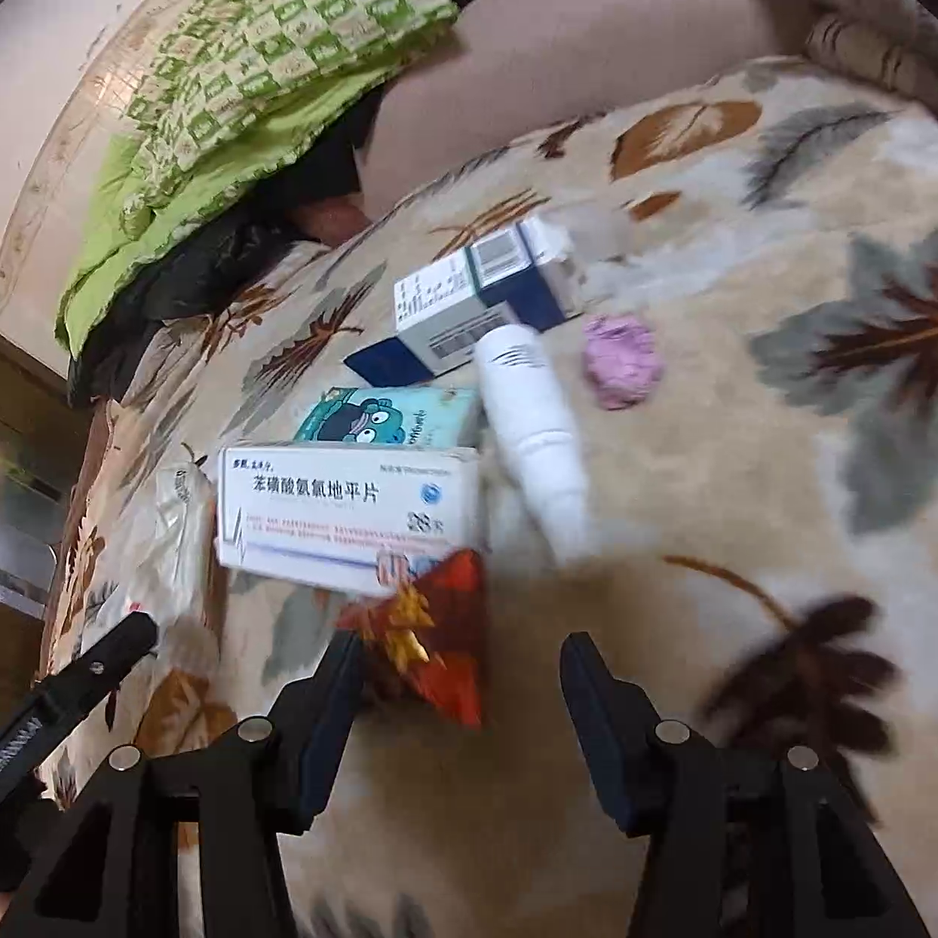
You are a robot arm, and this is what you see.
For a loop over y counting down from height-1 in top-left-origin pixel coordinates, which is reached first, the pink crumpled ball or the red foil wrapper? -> The red foil wrapper.
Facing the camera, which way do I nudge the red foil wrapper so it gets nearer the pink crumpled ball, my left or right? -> Left.
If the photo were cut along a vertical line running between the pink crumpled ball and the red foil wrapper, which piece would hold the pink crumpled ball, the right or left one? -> Right.
